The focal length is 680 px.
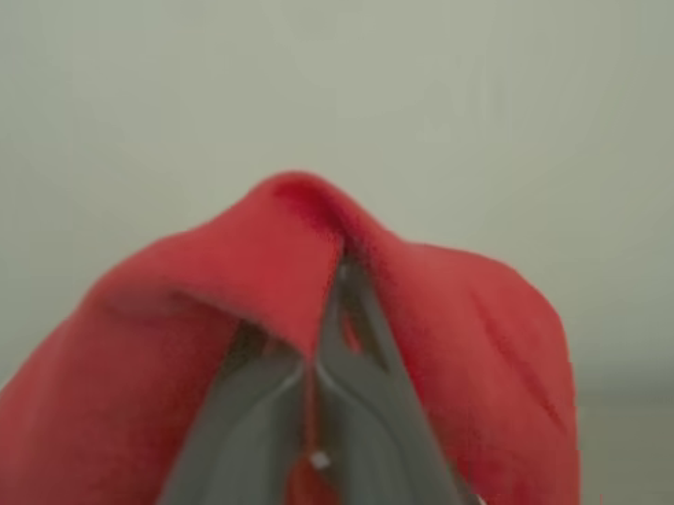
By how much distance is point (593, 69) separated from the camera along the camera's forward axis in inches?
17.69

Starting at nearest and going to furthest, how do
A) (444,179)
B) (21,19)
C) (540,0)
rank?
(21,19) → (540,0) → (444,179)

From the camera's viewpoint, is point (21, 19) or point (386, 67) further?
point (386, 67)

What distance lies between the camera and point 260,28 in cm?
38.6

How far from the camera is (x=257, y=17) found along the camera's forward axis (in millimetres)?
382

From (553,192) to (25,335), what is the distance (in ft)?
1.313

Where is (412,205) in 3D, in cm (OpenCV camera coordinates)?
(5.4, -3.4, 48.1)

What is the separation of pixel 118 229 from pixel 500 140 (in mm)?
269

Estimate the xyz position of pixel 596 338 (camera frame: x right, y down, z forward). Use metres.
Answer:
(0.238, 0.079, 0.610)

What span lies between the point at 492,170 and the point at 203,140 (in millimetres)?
206

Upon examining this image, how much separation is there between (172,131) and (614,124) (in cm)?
31.1

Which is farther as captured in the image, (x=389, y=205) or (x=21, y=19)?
(x=389, y=205)

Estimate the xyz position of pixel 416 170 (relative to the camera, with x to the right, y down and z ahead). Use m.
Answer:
(0.056, -0.057, 0.467)

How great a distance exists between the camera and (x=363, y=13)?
1.295 ft

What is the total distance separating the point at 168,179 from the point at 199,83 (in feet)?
0.222

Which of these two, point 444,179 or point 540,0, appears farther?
point 444,179

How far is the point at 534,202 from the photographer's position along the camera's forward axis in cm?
50.6

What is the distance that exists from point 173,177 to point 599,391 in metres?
0.463

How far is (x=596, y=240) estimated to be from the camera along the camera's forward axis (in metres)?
0.541

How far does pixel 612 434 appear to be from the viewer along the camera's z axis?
461 millimetres

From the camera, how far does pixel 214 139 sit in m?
0.418

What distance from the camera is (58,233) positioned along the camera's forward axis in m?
0.429

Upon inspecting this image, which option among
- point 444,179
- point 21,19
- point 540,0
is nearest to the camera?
point 21,19
